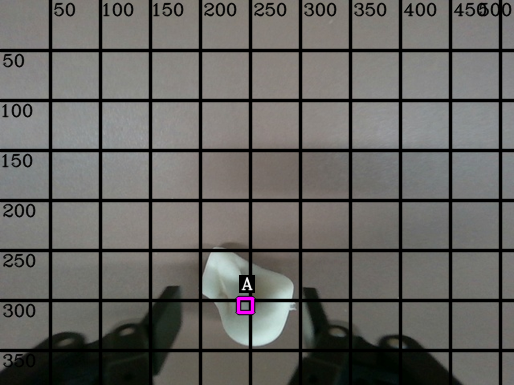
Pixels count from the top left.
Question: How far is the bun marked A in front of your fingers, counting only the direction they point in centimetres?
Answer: Roughly 1.6 centimetres ahead of the tips.

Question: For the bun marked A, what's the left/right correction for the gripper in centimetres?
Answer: Close to 0.2 centimetres right.

